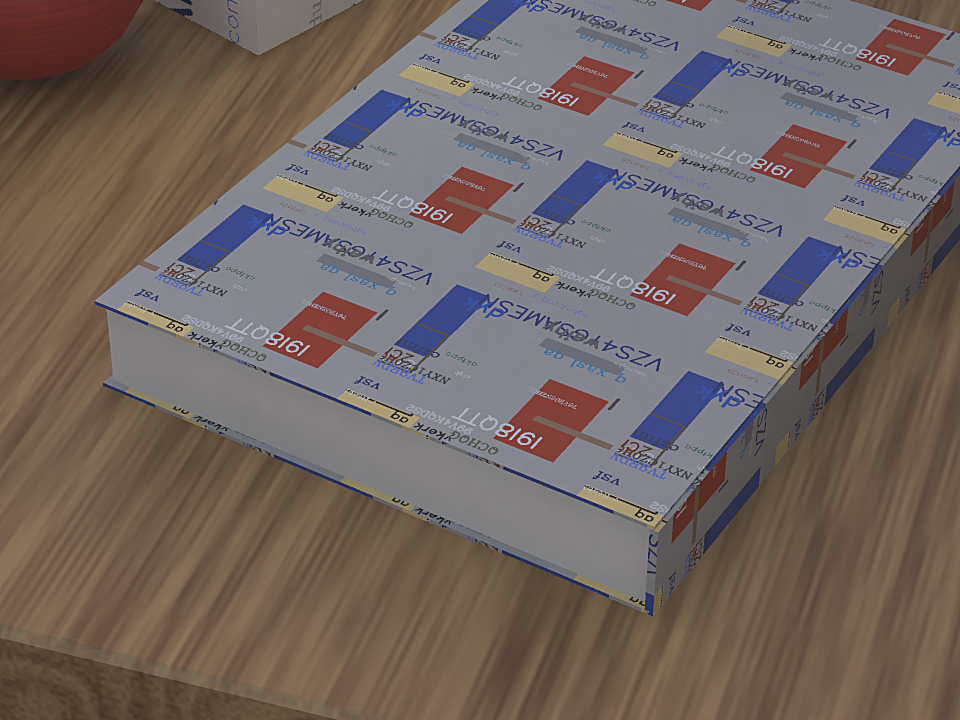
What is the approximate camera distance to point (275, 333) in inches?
22.98

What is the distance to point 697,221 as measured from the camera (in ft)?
2.03

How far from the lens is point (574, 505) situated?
1.795 feet

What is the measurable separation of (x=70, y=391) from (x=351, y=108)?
10.5 cm

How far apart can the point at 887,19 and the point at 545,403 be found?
0.18 meters

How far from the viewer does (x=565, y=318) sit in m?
0.59

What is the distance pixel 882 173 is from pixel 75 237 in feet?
0.65

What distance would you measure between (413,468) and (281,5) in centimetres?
19.4

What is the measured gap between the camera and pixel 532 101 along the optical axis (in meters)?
0.66

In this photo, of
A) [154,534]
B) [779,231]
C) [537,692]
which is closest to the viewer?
[537,692]

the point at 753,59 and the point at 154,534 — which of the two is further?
the point at 753,59

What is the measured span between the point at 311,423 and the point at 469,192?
8.0 centimetres

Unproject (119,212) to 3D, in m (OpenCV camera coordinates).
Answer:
(-0.090, -0.037, 0.662)

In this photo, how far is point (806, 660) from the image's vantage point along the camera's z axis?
54.0cm

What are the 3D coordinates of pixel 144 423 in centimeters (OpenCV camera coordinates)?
(-7.5, 1.4, 59.7)

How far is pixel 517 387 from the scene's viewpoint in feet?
1.87

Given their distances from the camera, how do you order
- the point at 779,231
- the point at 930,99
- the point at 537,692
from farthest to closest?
the point at 930,99, the point at 779,231, the point at 537,692

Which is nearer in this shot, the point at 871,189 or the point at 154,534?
the point at 154,534

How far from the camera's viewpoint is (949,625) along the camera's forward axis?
1.798ft

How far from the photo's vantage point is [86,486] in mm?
580

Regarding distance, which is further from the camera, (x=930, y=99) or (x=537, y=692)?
(x=930, y=99)

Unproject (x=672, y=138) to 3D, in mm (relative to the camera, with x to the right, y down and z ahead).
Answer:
(47, -54, 645)

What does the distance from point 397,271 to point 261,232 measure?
0.04 m
